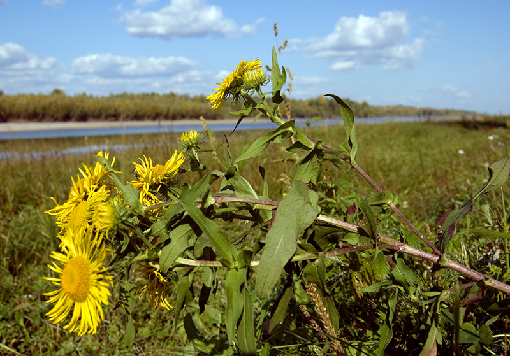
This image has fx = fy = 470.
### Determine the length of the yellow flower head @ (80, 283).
Approx. 1.5in

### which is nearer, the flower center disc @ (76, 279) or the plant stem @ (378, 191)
The flower center disc

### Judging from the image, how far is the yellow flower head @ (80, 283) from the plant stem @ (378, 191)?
Approx. 5.2in

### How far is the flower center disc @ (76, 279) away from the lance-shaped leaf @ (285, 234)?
Approx. 3.0in

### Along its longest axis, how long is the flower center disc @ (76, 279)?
Approx. 0.6in

